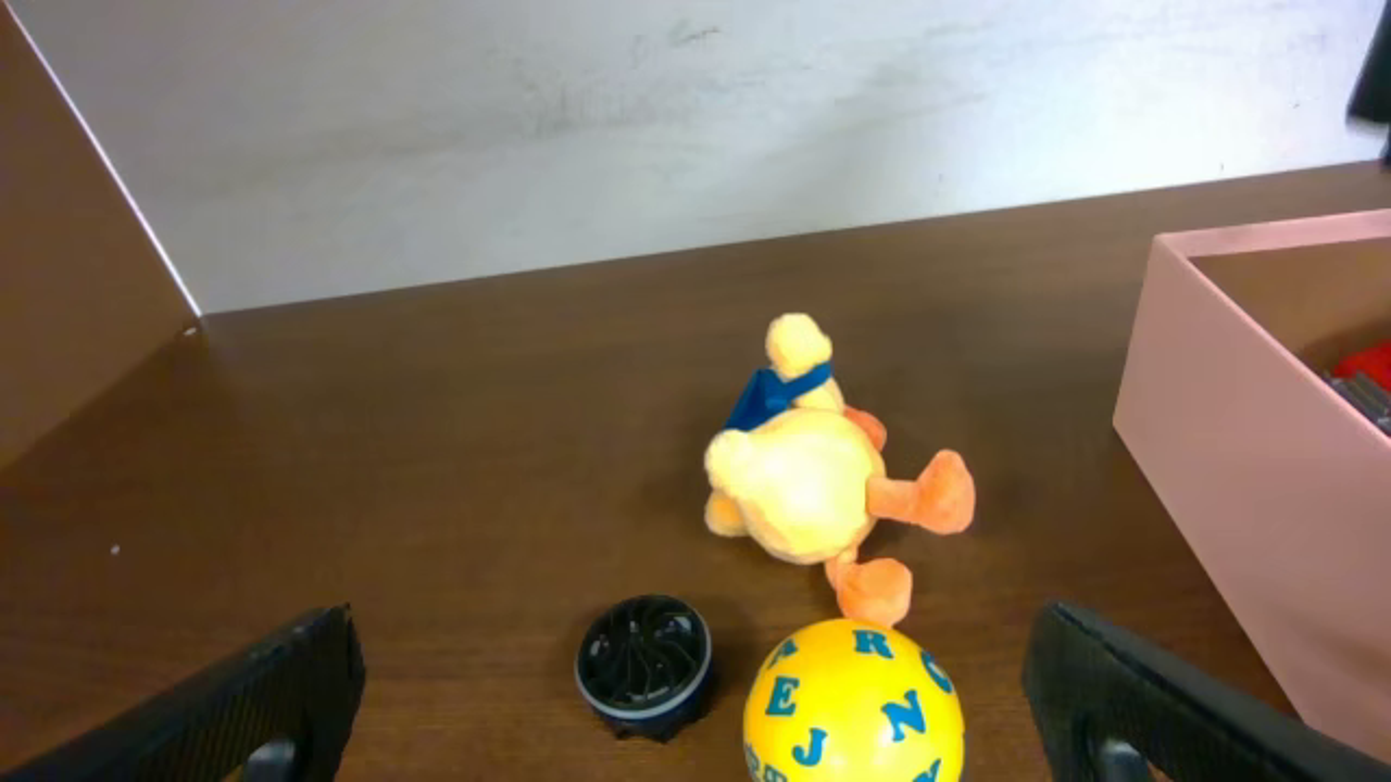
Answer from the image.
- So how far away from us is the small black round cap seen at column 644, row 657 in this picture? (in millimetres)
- 262 mm
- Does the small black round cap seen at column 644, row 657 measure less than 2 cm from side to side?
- no
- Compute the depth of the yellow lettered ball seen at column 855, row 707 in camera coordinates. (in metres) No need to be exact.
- 0.21 m
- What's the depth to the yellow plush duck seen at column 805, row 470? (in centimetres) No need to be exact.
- 29 cm
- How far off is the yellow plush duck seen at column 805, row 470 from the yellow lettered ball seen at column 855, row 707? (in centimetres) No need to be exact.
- 10 cm
